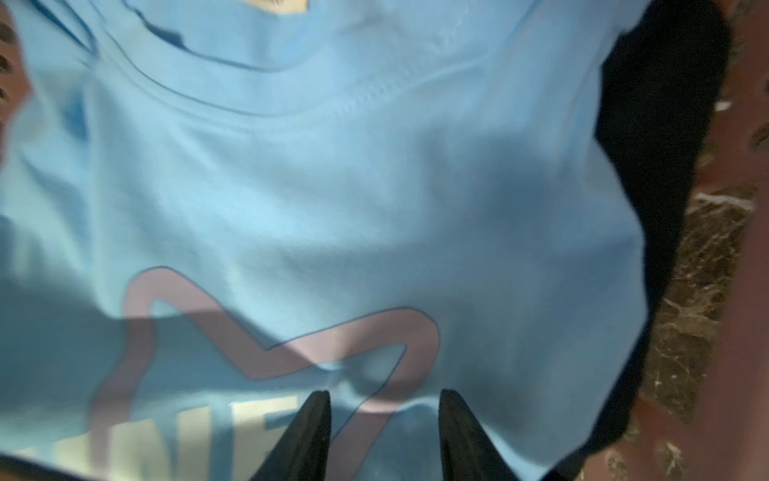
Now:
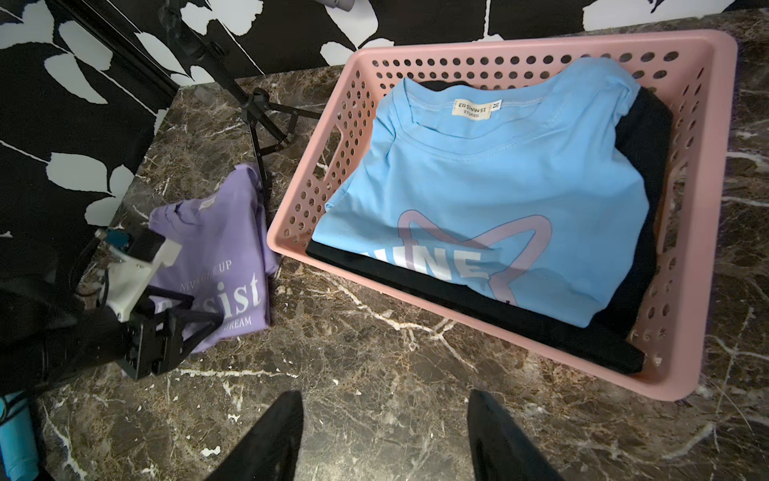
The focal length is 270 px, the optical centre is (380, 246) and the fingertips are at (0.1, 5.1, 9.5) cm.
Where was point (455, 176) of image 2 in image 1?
[245, 173]
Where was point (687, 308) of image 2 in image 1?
out of view
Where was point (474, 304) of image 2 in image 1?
out of view
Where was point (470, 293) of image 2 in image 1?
out of view
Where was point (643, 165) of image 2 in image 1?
[647, 188]
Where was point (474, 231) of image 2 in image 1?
[296, 324]
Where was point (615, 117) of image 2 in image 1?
[607, 38]
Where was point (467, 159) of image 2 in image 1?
[269, 129]
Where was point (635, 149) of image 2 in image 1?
[637, 136]
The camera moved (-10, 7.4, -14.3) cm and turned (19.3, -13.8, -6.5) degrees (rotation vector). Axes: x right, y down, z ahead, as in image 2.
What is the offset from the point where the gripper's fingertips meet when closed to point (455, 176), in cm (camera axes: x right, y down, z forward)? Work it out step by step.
In image 1: (245, 173)
Lens distortion: small
With the camera's turn undone = (245, 173) rotated by (-19.3, 13.8, 6.5) degrees = (326, 258)
Disparity in x = 326 - 455 = -129 px
Pixels from centre = 326 - 380 = -54 px
Depth = (focal length * move right - pixels from centre * move ahead) / disparity = (270 * (-10) - (-54) * (-14.3)) / (-129) = (-2700 - 772.2) / (-129) = -3472.2 / (-129) = 26.9 cm
Right of the camera ≈ 7.5 cm
Down from the camera ≈ -6.6 cm
From the fingertips = (right, down, depth) - fingertips = (7.5, -6.6, 26.9) - (0.1, 5.1, 9.5) = (7.4, -11.7, 17.4) cm
Between the fingers? no
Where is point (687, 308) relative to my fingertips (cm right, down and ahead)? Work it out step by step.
In image 1: out of view, so can't triangulate
Depth by eye ≈ 15.8 cm
Right of the camera ≈ 18.1 cm
Down from the camera ≈ 3.4 cm
From the fingertips = (right, down, depth) - fingertips = (18.1, 3.4, 15.8) - (0.1, 5.1, 9.5) = (18.0, -1.7, 6.3) cm
Between the fingers? no
